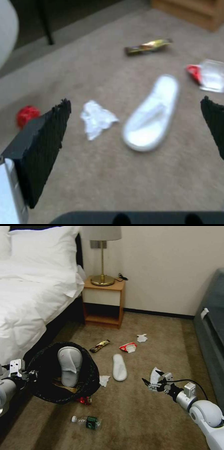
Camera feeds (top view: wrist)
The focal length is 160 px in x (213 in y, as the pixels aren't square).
Estimate the physical length of the white slipper at (151, 114) from the picture. [inches]
9.8in
